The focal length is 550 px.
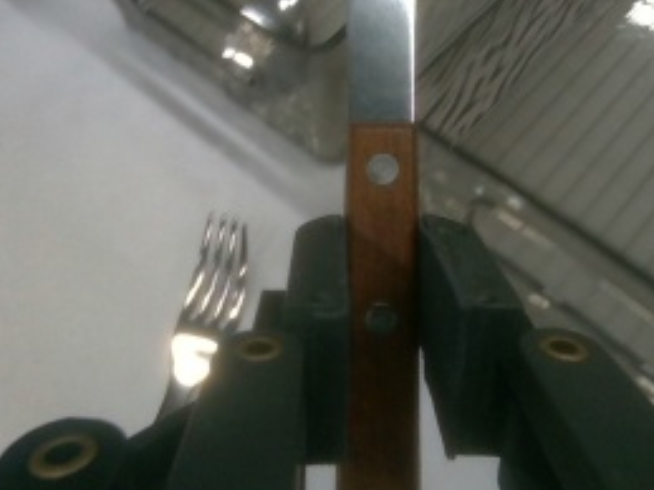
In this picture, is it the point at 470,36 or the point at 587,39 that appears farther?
the point at 587,39

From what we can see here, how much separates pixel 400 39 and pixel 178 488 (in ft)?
0.243

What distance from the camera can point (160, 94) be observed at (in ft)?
0.872

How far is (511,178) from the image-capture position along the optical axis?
231 mm

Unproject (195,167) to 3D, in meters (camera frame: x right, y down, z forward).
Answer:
(-0.059, -0.035, 0.249)

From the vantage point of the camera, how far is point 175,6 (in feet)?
0.709

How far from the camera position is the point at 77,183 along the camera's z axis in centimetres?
25.1

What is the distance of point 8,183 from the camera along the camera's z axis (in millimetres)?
254

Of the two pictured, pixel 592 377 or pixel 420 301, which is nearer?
pixel 592 377

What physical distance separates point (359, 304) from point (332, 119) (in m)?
0.137

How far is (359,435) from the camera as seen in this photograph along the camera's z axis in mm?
85

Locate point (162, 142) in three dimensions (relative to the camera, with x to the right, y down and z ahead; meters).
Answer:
(-0.076, -0.048, 0.255)

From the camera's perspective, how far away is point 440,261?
0.078 metres

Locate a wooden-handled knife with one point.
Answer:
[380, 109]

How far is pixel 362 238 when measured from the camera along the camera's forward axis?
0.086 meters

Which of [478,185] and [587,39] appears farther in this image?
[587,39]

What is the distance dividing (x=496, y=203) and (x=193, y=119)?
157 mm

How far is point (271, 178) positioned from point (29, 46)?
15.8cm
